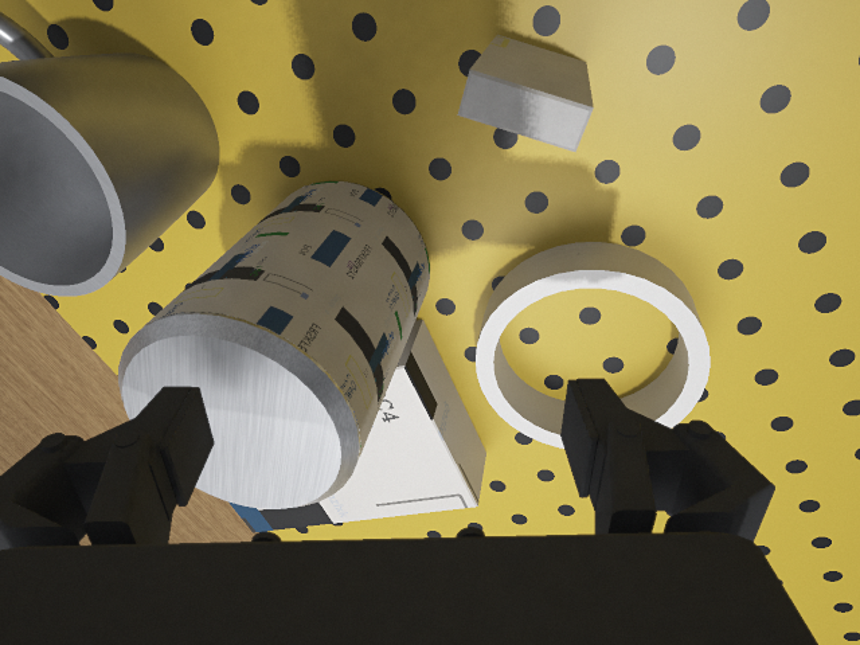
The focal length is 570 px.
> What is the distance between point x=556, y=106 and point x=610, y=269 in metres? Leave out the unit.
0.084
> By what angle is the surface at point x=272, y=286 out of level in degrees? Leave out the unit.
90
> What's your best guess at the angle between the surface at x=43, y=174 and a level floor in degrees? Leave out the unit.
84
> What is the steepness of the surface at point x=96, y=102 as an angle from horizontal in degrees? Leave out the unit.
86
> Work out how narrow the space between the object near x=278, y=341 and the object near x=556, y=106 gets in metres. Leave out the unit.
0.061
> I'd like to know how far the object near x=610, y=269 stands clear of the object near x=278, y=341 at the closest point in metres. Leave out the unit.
0.027
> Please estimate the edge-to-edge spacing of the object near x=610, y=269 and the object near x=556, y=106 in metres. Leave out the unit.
0.056
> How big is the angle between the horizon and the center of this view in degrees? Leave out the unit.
55
